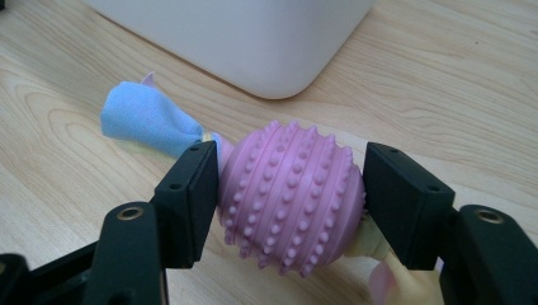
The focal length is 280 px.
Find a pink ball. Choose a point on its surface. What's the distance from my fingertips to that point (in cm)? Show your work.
Where the fingertips would meet: pixel (290, 173), depth ≈ 11.2 cm
Pink ball: pixel (292, 187), depth ≈ 8.8 cm
Forward = object depth - fingertip depth = 8.8 - 11.2 = -2.4 cm
Right of the fingertips ≈ -0.1 cm
Down from the fingertips ≈ 0.3 cm
Straight-line distance = √(forward² + right² + down²) = √((-2.4)² + (-0.1)² + 0.3²) = 2.4 cm
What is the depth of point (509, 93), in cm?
20.8
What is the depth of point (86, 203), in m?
0.17
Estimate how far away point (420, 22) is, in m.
0.24
